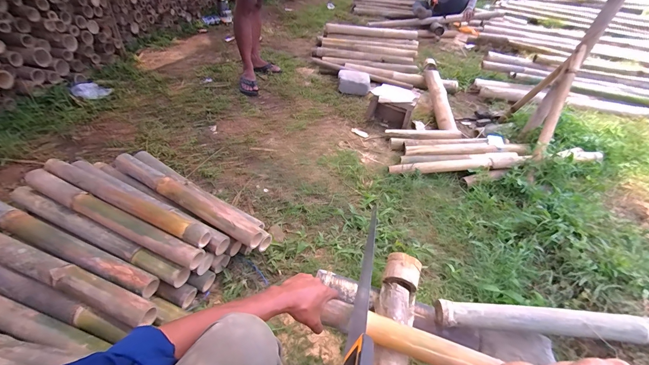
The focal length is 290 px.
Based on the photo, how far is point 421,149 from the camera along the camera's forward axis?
1399 millimetres

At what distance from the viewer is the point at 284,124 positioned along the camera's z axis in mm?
1612

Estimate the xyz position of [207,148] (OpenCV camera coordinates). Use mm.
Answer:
(-546, -156, 1372)

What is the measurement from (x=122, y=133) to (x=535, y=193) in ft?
5.94

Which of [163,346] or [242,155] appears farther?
[242,155]

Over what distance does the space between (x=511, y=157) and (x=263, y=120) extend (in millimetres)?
1236

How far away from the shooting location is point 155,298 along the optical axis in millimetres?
789

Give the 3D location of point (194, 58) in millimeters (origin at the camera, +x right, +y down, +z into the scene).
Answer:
(-956, -912, 2167)

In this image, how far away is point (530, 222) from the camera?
3.566 feet

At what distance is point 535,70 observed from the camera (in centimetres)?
221.2

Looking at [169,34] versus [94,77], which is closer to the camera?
[94,77]

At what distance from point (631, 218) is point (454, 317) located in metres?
0.96

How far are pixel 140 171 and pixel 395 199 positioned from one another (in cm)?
93.8

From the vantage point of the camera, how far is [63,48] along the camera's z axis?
1644mm

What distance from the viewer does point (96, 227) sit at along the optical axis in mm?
832

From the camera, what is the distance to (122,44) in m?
2.01

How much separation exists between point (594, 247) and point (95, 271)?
1.47m

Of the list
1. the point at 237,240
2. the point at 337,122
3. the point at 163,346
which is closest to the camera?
the point at 163,346

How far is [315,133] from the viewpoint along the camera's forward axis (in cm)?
158.6

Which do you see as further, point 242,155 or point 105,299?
point 242,155

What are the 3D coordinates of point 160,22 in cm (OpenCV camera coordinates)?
(-124.3, -121.3, 223.7)

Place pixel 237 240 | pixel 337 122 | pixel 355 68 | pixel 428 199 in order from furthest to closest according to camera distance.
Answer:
pixel 355 68, pixel 337 122, pixel 428 199, pixel 237 240

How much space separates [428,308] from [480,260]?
1.121 ft
